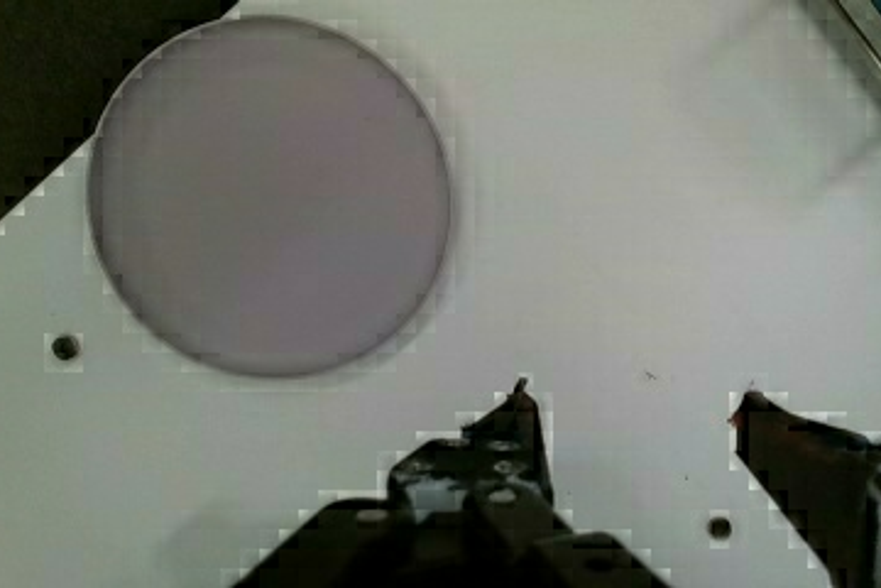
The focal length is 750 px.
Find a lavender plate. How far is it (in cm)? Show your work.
Pixel: (265, 194)
Edge pixels: (89, 196), (449, 196)
Apparent size = 449 − 89 = 360 px
True size ≈ 22.8 cm
Depth = focal length × true size ÷ apparent size = 750 × 22.8 ÷ 360 = 47.5 cm
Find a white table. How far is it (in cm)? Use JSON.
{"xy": [603, 246], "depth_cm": 53.0}
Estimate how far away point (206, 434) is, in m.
0.52
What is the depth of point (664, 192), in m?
0.53
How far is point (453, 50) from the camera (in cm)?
52.7
